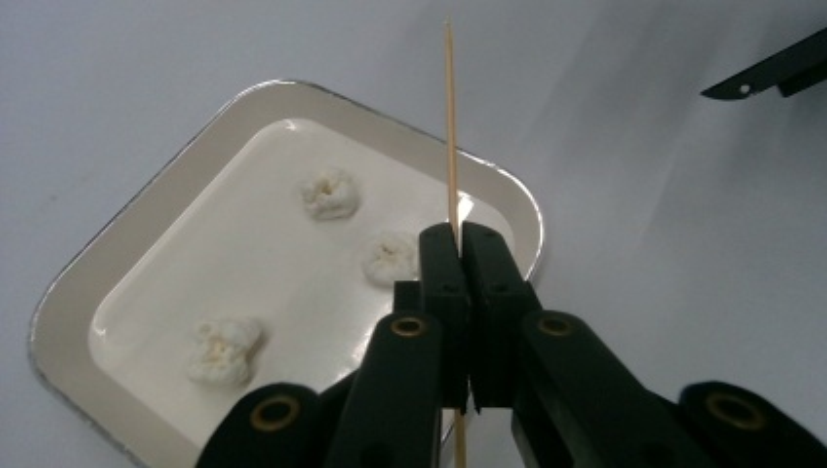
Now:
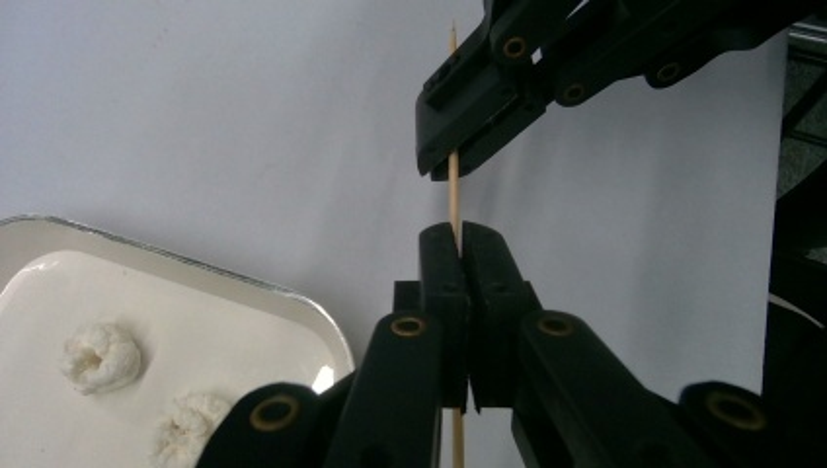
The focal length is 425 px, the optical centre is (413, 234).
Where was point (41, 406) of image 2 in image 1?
[273, 220]
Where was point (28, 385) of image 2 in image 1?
[265, 204]
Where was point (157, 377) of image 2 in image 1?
[365, 217]
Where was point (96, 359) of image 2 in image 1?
[327, 190]
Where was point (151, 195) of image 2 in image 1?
[370, 96]
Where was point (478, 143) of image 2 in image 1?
moved
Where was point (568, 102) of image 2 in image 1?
moved
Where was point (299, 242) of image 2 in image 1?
[486, 147]
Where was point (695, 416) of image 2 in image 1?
on the gripper
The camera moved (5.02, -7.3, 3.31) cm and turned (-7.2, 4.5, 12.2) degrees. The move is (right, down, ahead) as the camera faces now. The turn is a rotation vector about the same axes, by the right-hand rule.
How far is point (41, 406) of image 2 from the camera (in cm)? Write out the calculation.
Same point in image 1: (273, 220)
Lens distortion: small
With the camera's turn undone = (273, 220) rotated by (7.2, -4.5, -12.2) degrees = (228, 200)
Disparity in y = 200 - 406 = -206 px
Pixels from centre = 200 - 234 = -34 px
Depth = (focal length × move down - pixels from centre × move ahead) / disparity = (425 × (-7.3) - (-34) × 3.31) / (-206) = (-3102.5 - (-112.54)) / (-206) = -2989.96 / (-206) = 14.5 cm
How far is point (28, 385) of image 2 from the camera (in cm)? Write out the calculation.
Same point in image 1: (265, 204)
Lens distortion: small
With the camera's turn undone = (265, 204) rotated by (7.2, -4.5, -12.2) degrees = (216, 185)
Disparity in y = 185 - 385 = -200 px
Pixels from centre = 185 - 234 = -49 px
Depth = (focal length × move down - pixels from centre × move ahead) / disparity = (425 × (-7.3) - (-49) × 3.31) / (-200) = (-3102.5 - (-162.19)) / (-200) = -2940.31 / (-200) = 14.7 cm
